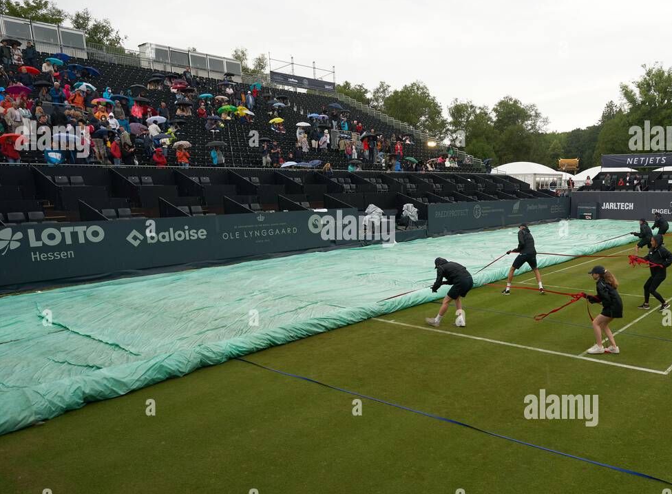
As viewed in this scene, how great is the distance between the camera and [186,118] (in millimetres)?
32000

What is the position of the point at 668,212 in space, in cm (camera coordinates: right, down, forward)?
(2322, -241, 3337)

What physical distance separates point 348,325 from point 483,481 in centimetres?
630

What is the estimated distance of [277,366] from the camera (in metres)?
9.09

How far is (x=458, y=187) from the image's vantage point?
36.1 m

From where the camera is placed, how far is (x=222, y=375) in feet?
28.7

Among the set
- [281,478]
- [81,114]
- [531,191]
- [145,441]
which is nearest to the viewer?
[281,478]

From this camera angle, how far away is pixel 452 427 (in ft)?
21.7

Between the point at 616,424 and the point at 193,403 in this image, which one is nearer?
the point at 616,424

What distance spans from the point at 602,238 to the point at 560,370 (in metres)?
20.5

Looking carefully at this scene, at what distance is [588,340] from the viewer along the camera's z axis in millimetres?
9921

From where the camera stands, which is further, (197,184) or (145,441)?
(197,184)

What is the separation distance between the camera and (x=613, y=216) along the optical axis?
3586 centimetres

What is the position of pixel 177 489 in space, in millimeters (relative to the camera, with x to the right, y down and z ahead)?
(-1750, 2694, 5467)

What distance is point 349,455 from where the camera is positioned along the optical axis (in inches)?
237

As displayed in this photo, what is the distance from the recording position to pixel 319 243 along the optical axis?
23.2 metres

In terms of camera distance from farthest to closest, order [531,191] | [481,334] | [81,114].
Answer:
[531,191] → [81,114] → [481,334]

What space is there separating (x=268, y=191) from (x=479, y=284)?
555 inches

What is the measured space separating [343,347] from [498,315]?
435 cm

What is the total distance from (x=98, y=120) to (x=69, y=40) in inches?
790

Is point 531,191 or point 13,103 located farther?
point 531,191

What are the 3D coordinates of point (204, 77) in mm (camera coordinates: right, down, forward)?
(-11250, -14512, 43156)

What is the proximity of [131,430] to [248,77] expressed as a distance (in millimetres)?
48218
